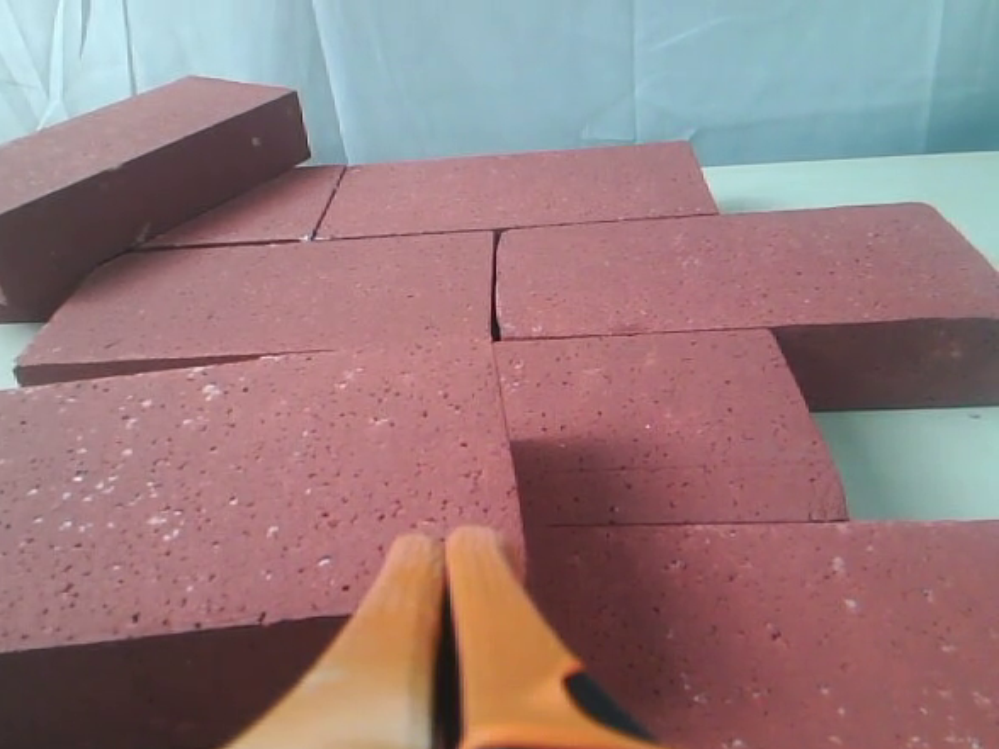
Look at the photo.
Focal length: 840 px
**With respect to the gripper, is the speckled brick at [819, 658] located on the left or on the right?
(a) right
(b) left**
a

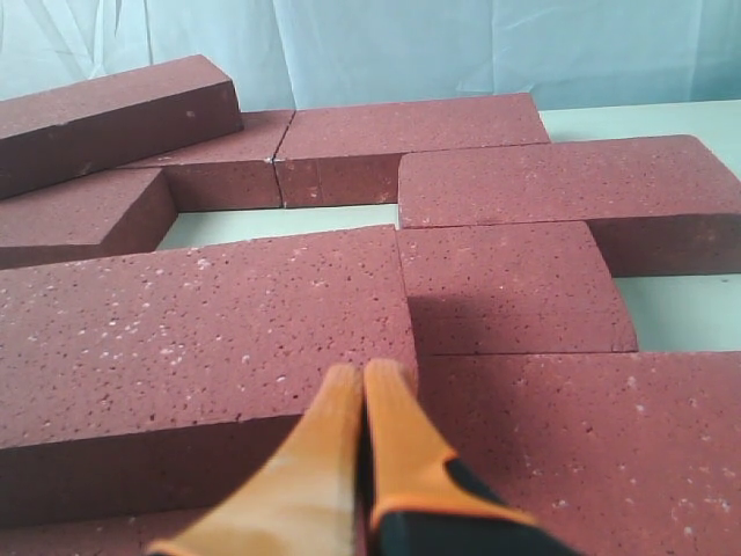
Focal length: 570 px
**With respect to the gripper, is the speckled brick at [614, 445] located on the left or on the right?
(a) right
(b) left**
a

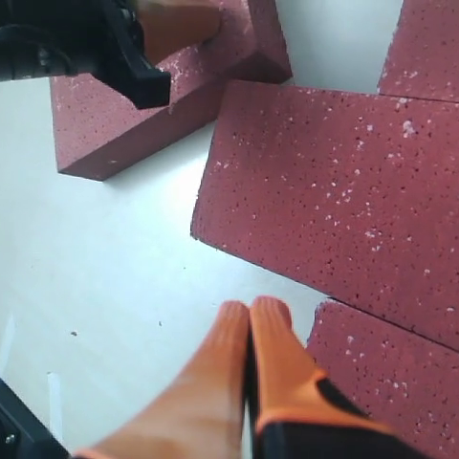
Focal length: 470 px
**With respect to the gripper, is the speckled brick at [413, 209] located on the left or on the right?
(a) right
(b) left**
a

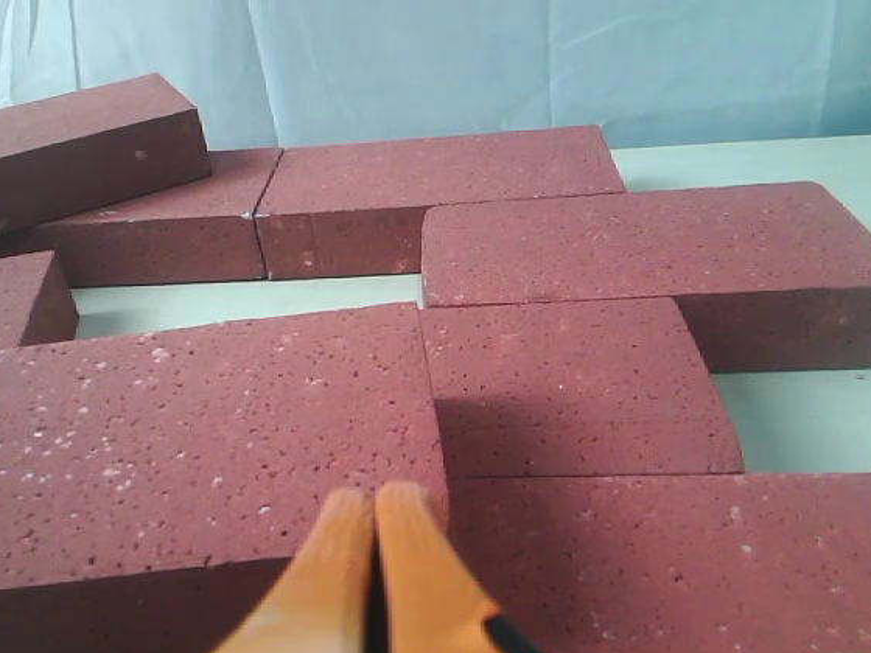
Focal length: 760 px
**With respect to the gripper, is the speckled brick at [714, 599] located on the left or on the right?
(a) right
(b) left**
a

